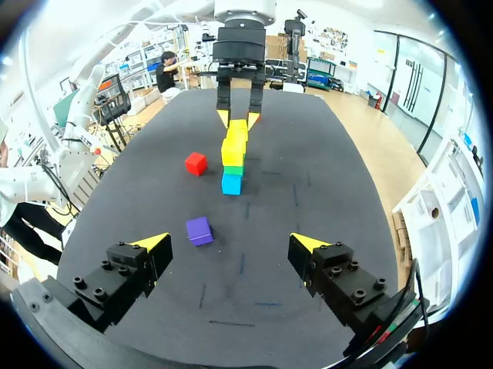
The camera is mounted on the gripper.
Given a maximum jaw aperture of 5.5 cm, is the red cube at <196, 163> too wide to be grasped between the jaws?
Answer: nope
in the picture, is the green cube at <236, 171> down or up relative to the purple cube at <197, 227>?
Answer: up
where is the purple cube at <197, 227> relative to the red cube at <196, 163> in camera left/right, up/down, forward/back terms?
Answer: 2.2 cm right, 9.6 cm down, 8.6 cm back
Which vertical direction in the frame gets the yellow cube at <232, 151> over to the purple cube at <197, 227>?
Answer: down
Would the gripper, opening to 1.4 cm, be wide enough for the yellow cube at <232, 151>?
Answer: nope
